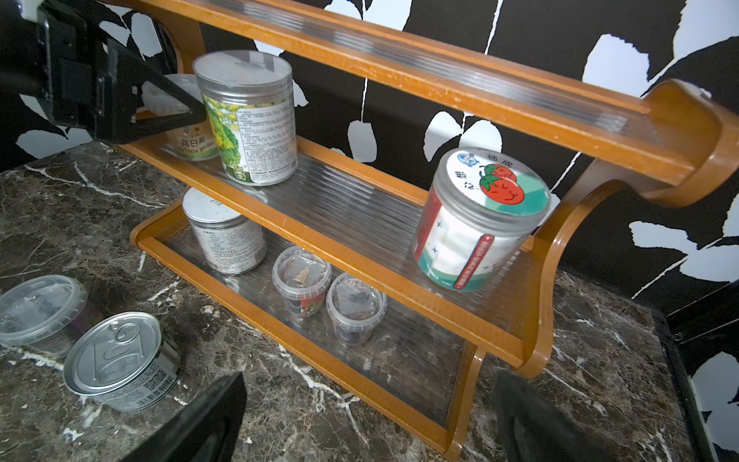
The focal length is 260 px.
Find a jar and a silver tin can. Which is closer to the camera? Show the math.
Jar: at (486, 206), depth ≈ 17.1 cm
Silver tin can: at (124, 363), depth ≈ 24.6 cm
Compare the depths: 17.1 < 24.6
Closer: jar
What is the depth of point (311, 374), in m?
0.31
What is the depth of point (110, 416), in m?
0.27
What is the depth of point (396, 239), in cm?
26.3
